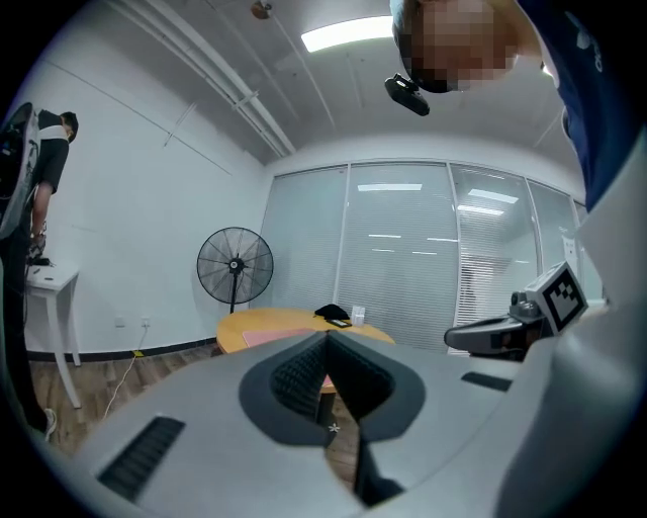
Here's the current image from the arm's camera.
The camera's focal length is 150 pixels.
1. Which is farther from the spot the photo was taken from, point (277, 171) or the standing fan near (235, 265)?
Point (277, 171)
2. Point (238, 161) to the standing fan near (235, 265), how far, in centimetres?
132.9 cm
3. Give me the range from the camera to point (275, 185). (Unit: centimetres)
185.8 cm
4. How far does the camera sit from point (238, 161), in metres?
1.574 m
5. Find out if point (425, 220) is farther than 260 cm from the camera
No
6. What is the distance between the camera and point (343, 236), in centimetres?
143.3 cm
